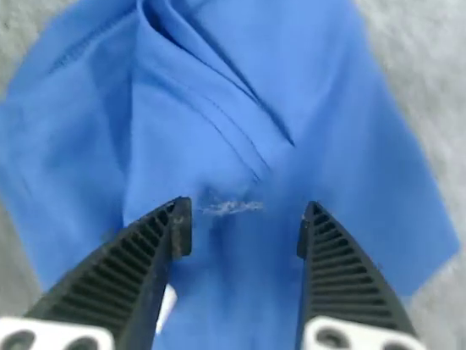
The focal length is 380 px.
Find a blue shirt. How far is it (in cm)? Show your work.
Location: (225, 104)
Edges: (21, 241), (382, 76)
Size in pixels = √((382 - 21)² + (241 - 76)²) = 397 px
Real size ≈ 16.9 cm
Depth = focal length × real size / size in pixels = 380 × 16.9 / 397 = 16.2 cm
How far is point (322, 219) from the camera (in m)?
0.12
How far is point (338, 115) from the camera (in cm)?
15.9
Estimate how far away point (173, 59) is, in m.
0.15
